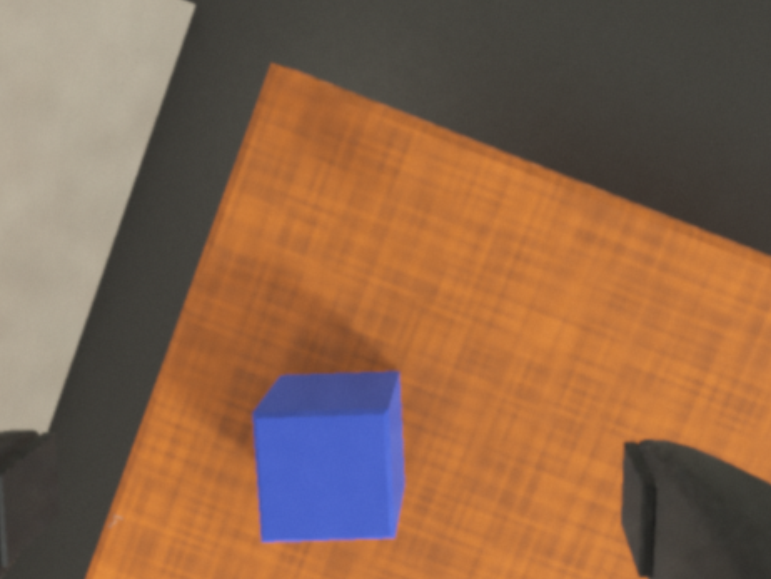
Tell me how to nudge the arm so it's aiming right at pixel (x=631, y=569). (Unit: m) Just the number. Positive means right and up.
[+0.057, -0.043]
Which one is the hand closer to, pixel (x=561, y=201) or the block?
block
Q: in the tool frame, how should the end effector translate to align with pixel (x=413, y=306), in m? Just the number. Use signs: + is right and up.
[+0.008, +0.016]
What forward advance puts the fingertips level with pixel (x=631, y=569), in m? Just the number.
0.049
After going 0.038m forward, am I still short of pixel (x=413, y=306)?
yes
